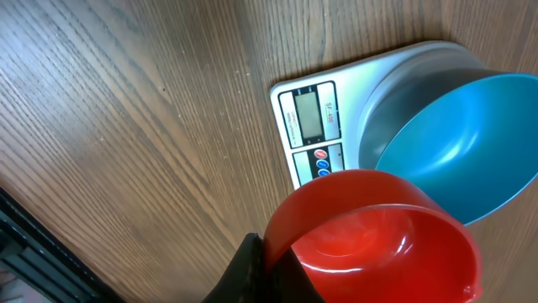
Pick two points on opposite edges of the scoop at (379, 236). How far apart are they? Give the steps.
Real size: about 6.3 cm
Endpoints: (265, 235), (471, 237)
Size in pixels = sqrt((471 - 265)^2 + (237 - 235)^2) = 206 px
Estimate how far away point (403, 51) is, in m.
0.25
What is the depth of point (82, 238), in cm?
34.6
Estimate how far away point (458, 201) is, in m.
0.29
